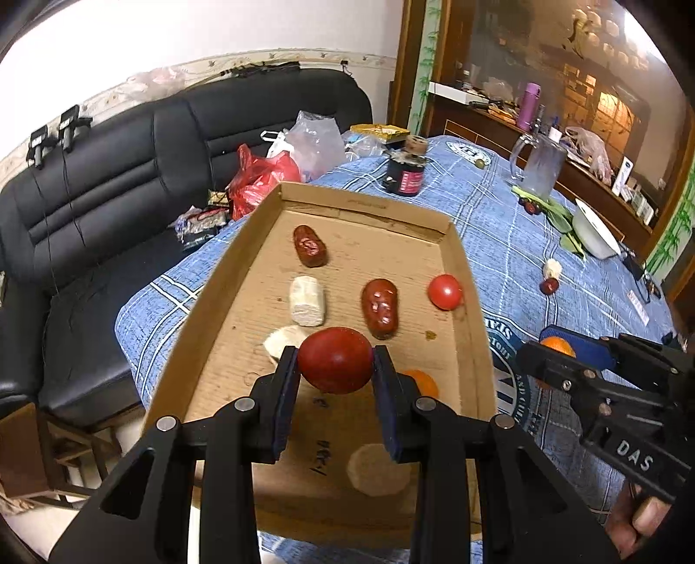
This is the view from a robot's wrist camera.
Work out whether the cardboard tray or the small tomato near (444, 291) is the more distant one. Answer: The cardboard tray is deeper.
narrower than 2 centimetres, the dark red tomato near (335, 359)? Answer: Nope
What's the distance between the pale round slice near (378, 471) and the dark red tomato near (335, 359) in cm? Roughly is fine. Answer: It comes to 7 centimetres.
